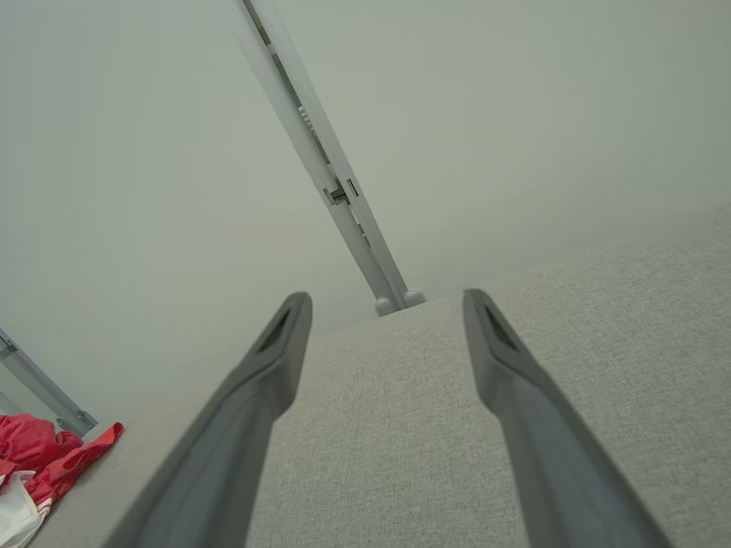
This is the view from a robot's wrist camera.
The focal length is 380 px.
From pixel [576, 48], how far is pixel [45, 74] in mm?
955 mm
I want to know how far pixel [576, 48] is from the camera. (in mm)
577 mm
Next, the distance between pixel [631, 160] and pixel [17, 97]. (in mm)
1171 mm
